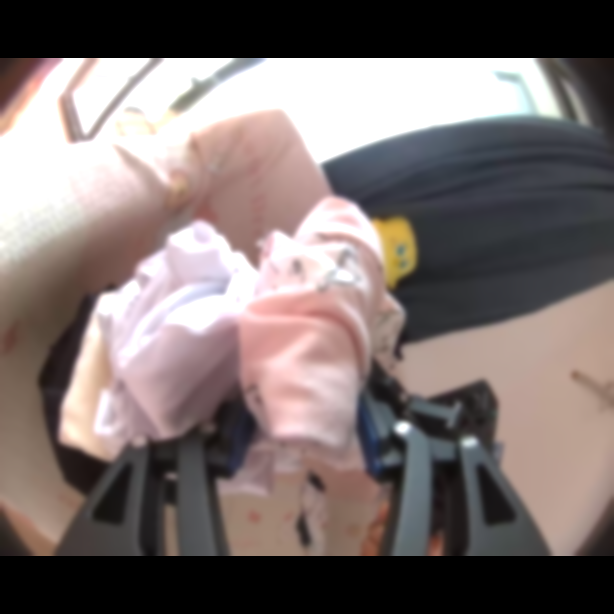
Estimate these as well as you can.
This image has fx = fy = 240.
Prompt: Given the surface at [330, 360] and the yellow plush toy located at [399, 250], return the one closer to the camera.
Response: surface at [330, 360]

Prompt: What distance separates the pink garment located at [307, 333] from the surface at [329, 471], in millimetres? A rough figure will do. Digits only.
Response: 1098

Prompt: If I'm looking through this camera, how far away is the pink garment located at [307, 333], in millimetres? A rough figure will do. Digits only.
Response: 73

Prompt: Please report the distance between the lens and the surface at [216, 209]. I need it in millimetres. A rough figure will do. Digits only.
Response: 384

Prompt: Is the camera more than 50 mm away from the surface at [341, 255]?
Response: Yes.

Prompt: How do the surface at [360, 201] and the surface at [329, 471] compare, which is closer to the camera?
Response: surface at [360, 201]

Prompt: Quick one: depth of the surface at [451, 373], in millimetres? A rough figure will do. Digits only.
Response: 675

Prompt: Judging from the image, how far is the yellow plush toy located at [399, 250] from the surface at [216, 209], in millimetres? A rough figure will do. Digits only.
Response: 407

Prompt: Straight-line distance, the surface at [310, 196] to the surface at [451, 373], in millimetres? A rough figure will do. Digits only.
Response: 698

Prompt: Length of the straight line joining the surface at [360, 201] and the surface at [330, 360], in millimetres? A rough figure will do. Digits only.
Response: 505

